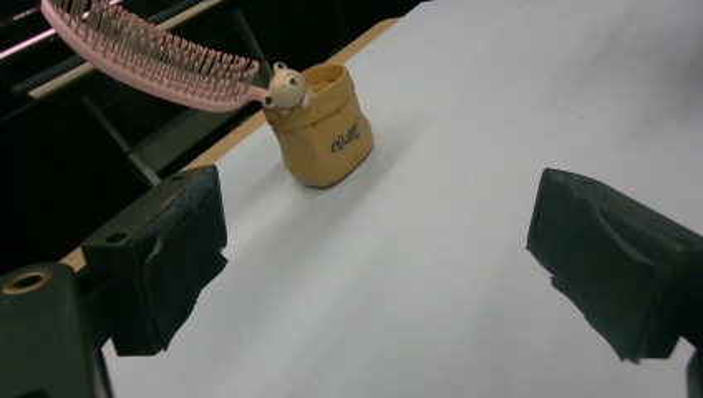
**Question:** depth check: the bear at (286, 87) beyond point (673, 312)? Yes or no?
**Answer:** yes

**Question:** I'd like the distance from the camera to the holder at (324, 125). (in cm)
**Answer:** Roughly 28 centimeters from the viewpoint.

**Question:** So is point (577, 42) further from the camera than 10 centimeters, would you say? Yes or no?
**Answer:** yes

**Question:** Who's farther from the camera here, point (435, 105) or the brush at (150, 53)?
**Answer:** Point (435, 105), by depth.

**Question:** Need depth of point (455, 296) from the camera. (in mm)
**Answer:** About 197 millimeters.

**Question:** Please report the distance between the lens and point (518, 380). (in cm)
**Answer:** Roughly 16 centimeters.

